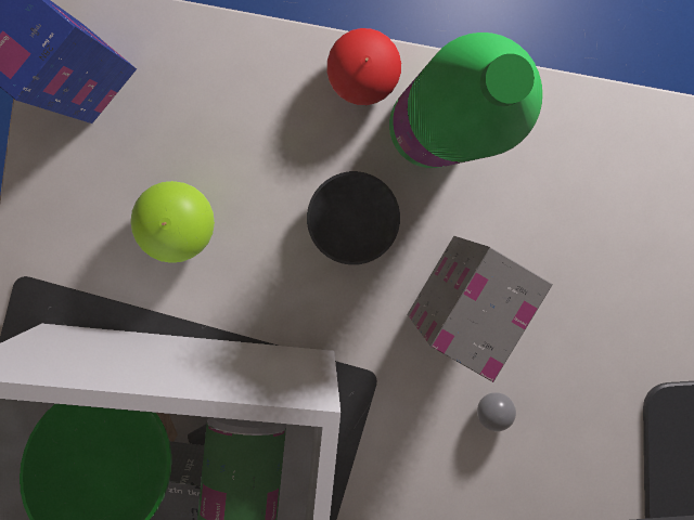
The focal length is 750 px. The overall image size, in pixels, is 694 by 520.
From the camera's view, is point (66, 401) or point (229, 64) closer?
point (66, 401)

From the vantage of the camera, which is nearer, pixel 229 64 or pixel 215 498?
pixel 215 498

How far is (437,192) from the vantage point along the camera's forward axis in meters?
0.771

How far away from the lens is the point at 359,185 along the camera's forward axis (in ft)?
2.488

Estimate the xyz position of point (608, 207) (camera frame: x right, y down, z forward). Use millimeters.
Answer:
(273, -55, 780)

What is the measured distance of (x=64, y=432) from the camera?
2.126 ft

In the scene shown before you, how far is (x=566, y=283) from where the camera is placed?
30.92 inches

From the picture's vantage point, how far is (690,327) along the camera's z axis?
31.30 inches

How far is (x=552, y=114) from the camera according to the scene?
769 mm

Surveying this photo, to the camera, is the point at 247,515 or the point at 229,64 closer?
the point at 247,515

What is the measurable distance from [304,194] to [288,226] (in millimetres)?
37

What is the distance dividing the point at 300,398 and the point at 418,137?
8.98 inches

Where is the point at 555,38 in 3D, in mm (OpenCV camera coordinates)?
(419, -446, 1503)

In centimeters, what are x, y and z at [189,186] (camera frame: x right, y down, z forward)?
(-15.1, -7.0, 71.6)

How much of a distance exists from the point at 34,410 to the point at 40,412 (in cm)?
2.0

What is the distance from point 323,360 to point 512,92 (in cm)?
36.1

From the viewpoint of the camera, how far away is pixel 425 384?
2.588 feet

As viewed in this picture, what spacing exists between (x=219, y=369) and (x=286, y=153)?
9.38 inches

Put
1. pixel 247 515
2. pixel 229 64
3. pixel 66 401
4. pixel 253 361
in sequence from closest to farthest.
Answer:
pixel 66 401, pixel 247 515, pixel 253 361, pixel 229 64

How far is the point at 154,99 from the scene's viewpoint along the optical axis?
75.2 centimetres

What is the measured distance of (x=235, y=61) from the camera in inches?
29.59

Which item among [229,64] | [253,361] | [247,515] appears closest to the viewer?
[247,515]

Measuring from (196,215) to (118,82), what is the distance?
0.157 meters
